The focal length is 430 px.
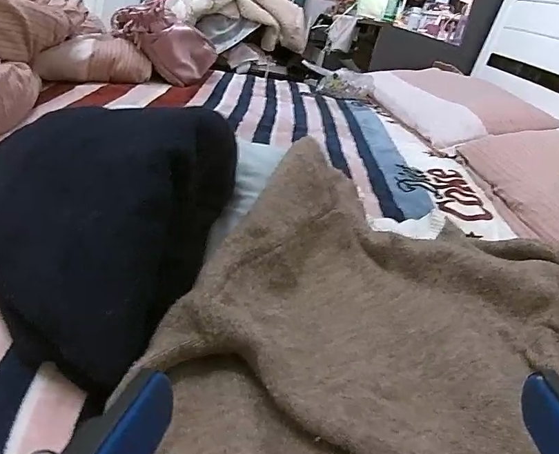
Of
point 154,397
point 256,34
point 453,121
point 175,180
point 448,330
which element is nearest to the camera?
point 154,397

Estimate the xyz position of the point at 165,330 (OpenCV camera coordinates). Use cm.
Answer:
(-7.3, 6.4, 25.5)

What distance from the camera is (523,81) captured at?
44.74 inches

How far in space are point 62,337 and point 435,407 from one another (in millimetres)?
241

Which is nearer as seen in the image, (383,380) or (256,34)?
(383,380)

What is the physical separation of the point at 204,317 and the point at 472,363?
20.8 centimetres

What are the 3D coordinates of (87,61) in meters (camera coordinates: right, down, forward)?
(-0.471, -0.392, 0.885)

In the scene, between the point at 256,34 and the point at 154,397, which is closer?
the point at 154,397

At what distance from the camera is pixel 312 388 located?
0.247 meters

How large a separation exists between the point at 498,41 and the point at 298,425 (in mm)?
1562

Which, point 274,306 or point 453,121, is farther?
point 453,121

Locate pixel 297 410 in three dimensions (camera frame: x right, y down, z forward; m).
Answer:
(0.008, 0.108, 0.234)

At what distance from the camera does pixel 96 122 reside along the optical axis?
32.9 centimetres

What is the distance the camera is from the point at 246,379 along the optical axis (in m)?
0.250

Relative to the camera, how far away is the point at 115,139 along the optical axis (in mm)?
295

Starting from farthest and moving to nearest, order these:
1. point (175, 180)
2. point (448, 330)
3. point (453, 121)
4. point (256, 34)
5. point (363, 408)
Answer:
point (256, 34)
point (453, 121)
point (448, 330)
point (175, 180)
point (363, 408)

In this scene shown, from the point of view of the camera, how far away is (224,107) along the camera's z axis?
923mm

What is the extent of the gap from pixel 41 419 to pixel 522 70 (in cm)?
146.9

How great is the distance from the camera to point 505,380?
0.280m

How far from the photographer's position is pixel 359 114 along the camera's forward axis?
1.100m

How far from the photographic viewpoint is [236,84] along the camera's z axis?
46.12 inches

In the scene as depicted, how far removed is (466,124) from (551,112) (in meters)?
0.344

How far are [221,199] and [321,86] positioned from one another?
3.433 ft
